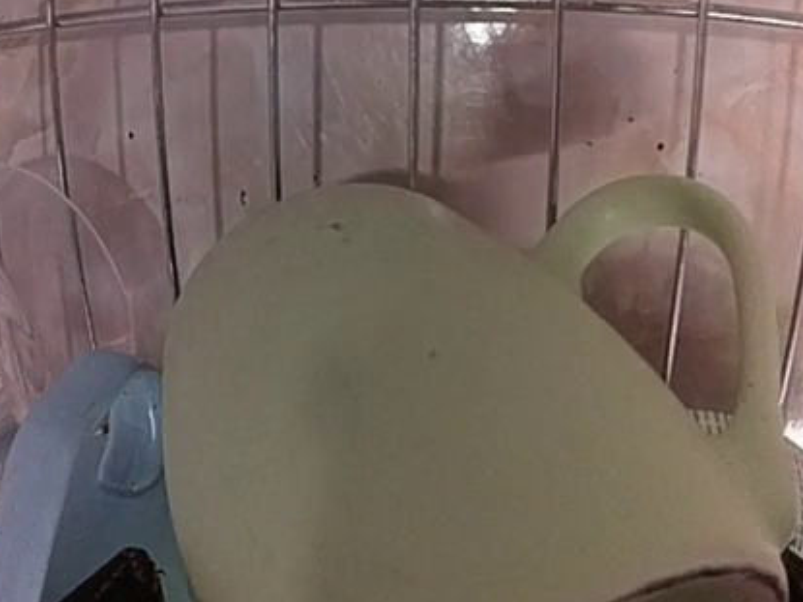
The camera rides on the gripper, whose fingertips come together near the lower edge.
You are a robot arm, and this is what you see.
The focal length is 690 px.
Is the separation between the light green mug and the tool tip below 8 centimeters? Yes
